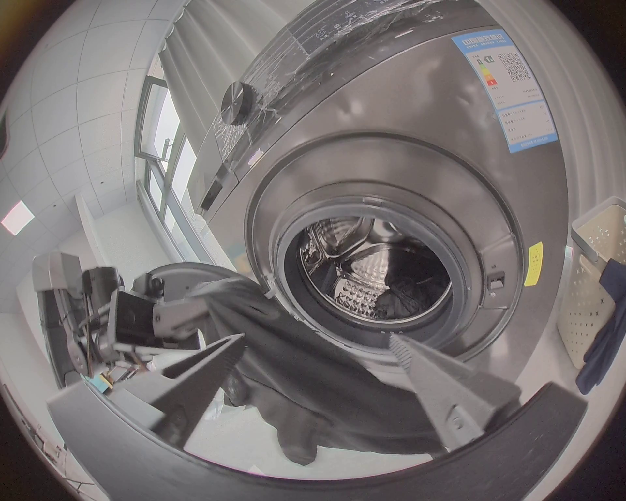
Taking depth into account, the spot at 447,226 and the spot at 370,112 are 5.1 in apart.
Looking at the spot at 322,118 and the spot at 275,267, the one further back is the spot at 275,267.
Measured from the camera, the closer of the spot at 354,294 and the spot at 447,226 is the spot at 447,226.
